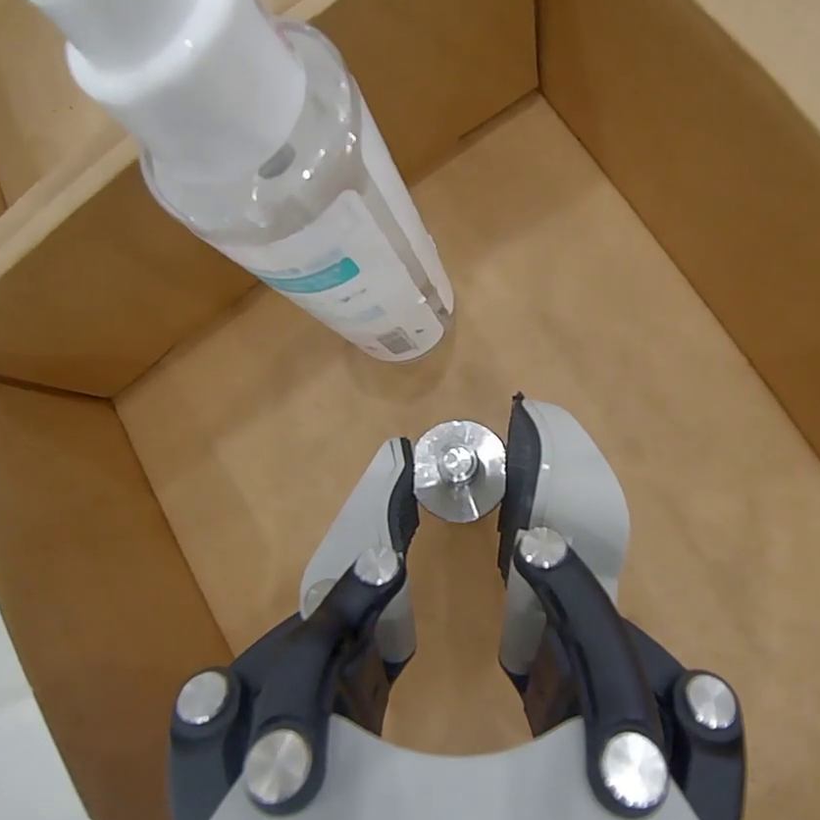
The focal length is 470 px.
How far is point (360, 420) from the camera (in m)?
0.166
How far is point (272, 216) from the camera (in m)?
0.078
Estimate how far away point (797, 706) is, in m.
0.135
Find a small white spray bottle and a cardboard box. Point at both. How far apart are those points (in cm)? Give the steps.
Small white spray bottle: at (264, 151), depth: about 7.0 cm
Cardboard box: at (783, 213), depth: about 10.4 cm
Offset across the image: about 10.3 cm
Depth offset = 10.4 - 7.0 = 3.4 cm
Total distance = sqrt(offset across the image^2 + depth offset^2) = sqrt(10.3^2 + 3.4^2) = 10.8 cm
